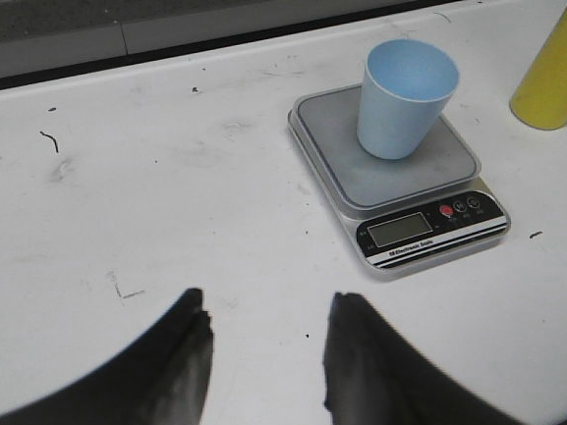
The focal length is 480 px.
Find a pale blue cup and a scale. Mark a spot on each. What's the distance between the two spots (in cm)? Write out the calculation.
Pale blue cup: pixel (411, 78), depth ≈ 42.4 cm
Scale: pixel (418, 211), depth ≈ 43.0 cm
Offset across the image ≈ 11.7 cm
Depth offset = 43.0 - 42.4 = 0.6 cm
Total distance = √(offset across the image² + depth offset²) = √(11.7² + 0.6²) = 11.7 cm
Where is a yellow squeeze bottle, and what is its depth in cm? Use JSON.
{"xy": [555, 83], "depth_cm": 48.8}
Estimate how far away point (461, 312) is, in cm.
40.1
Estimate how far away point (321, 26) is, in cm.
61.6
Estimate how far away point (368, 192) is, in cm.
41.9
